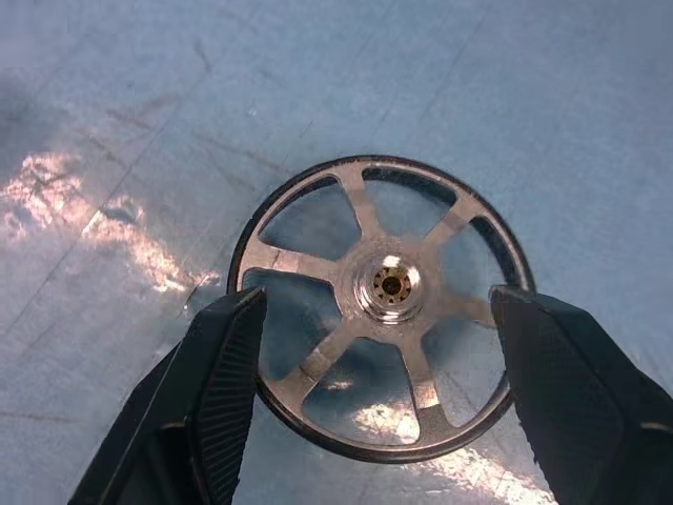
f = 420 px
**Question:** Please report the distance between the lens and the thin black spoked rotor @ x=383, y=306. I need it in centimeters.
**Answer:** Looks like 11.8 cm.

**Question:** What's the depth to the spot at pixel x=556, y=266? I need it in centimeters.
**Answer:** Around 15.6 cm.

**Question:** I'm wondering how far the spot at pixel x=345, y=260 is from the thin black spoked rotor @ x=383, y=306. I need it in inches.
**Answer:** My estimate is 0.7 in.

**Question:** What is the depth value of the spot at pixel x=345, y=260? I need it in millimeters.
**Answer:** The spot at pixel x=345, y=260 sits about 126 mm away.

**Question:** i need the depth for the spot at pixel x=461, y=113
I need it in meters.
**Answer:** 0.163 m from the camera.

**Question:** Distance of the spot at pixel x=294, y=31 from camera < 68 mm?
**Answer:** No.

